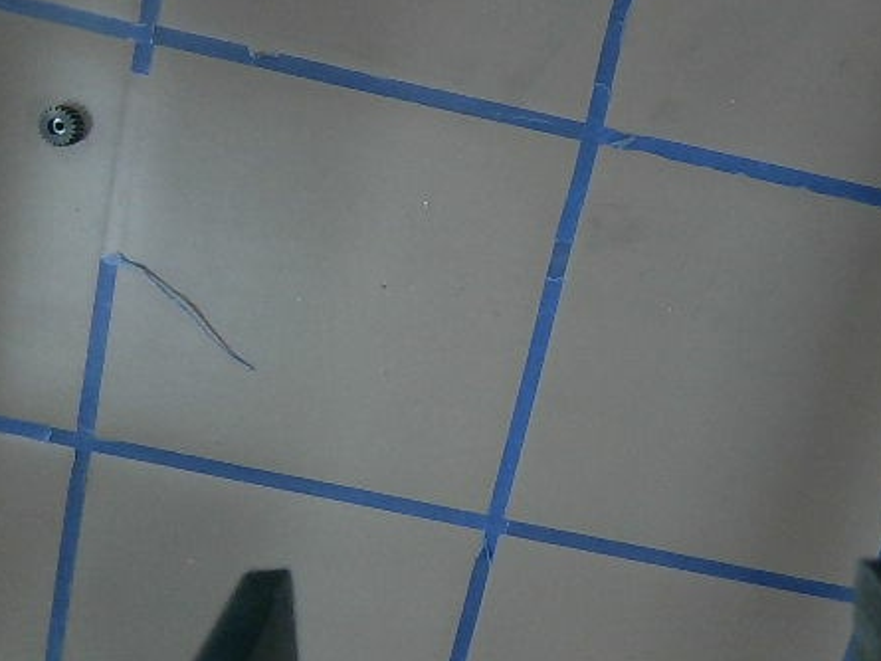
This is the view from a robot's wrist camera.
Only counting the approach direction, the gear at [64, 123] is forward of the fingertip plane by 34.7 centimeters.
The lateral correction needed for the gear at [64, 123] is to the left.
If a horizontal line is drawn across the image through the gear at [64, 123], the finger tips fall below it.
